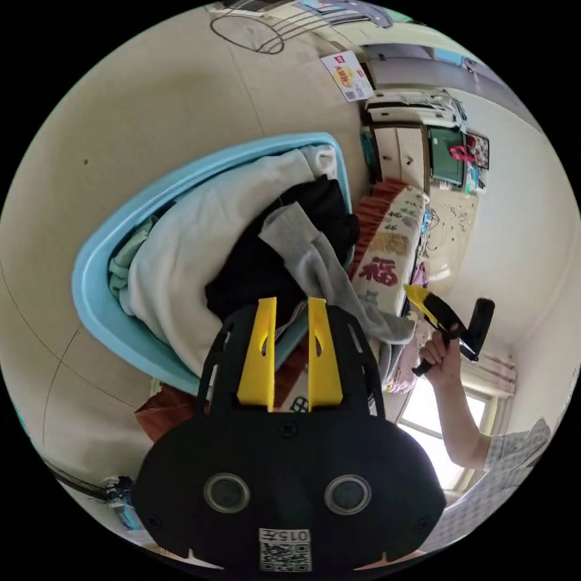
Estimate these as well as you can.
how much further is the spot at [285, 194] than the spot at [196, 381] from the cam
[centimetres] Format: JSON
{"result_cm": 3.9}
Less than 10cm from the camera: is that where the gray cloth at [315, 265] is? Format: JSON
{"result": false}
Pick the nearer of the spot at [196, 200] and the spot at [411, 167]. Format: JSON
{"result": "spot at [196, 200]"}
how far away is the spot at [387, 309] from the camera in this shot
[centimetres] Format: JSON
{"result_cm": 36.1}
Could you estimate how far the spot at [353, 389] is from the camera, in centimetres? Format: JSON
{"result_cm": 6.3}
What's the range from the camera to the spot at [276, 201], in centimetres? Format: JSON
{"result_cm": 20.9}
